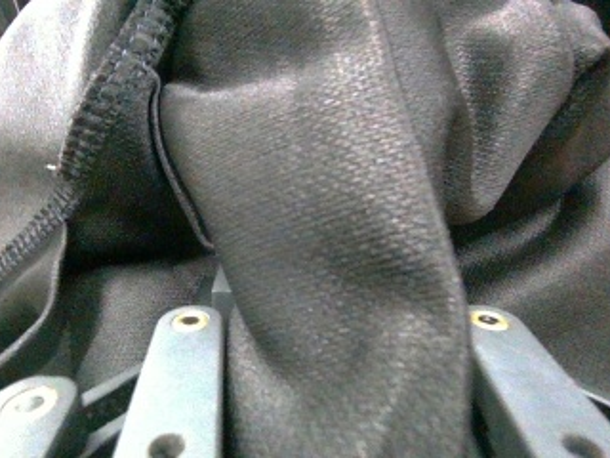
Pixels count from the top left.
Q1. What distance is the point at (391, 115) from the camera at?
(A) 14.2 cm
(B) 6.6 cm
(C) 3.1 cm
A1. (B)

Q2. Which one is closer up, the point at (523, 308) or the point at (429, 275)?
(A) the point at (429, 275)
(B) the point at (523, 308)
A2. (A)

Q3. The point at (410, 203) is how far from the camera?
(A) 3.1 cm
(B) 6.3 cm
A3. (B)

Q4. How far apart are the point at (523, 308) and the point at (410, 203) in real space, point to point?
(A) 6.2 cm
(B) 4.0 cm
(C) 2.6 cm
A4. (A)

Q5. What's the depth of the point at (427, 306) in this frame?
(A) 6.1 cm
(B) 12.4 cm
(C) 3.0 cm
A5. (A)

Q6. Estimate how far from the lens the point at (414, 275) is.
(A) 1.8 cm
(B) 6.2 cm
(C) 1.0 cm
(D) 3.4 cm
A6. (B)

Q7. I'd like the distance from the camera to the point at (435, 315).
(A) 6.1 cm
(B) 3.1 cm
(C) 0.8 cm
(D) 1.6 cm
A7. (A)

